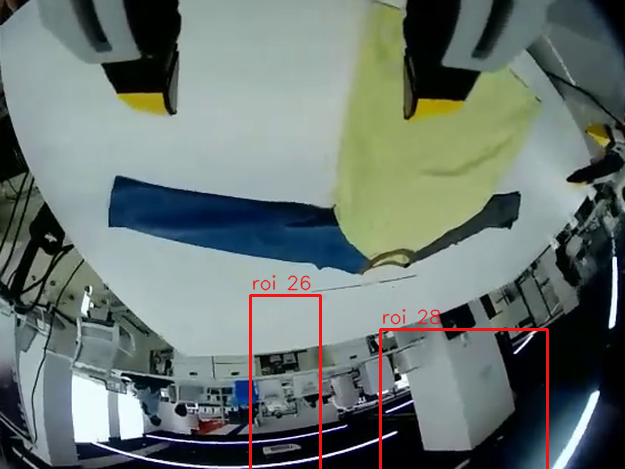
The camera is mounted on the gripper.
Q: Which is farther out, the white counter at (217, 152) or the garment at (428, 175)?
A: the garment
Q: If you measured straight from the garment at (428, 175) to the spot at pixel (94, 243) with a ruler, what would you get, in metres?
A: 0.519 m
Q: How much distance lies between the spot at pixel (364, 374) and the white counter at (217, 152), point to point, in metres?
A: 2.672 m
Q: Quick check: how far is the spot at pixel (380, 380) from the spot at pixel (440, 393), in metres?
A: 1.048 m
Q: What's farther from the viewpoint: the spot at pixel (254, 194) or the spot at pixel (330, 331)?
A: the spot at pixel (330, 331)
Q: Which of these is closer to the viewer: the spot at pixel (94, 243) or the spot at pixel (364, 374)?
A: the spot at pixel (94, 243)
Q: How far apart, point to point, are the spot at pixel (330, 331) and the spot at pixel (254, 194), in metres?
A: 0.724 m
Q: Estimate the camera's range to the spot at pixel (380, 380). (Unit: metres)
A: 2.096 m
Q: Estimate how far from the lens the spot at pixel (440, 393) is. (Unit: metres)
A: 2.218 m
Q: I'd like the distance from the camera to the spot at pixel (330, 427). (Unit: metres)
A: 4.884 m
